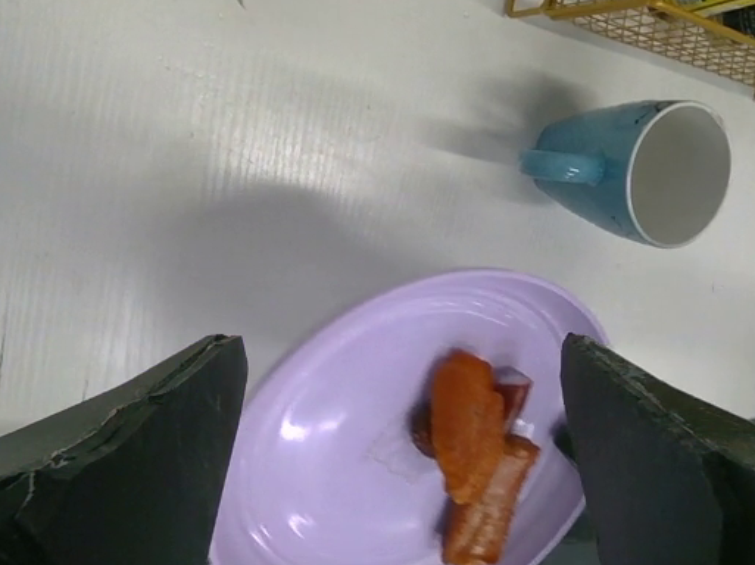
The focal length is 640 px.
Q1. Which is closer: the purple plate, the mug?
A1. purple plate

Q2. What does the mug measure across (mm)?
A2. 74

